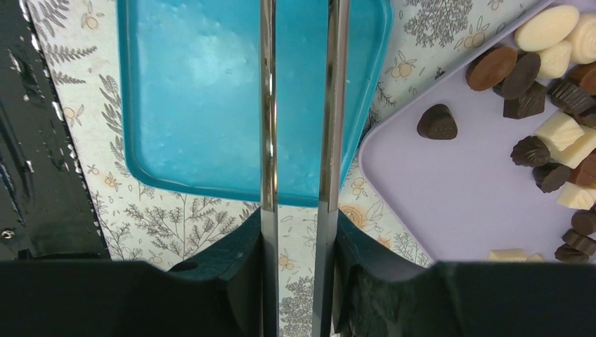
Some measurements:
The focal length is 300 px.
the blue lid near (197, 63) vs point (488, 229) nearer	The blue lid near (197, 63).
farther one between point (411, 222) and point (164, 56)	Point (411, 222).
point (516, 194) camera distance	12.0 in.
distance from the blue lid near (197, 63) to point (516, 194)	12.7 in.
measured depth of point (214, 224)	11.6 in.
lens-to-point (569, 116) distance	10.0 in.
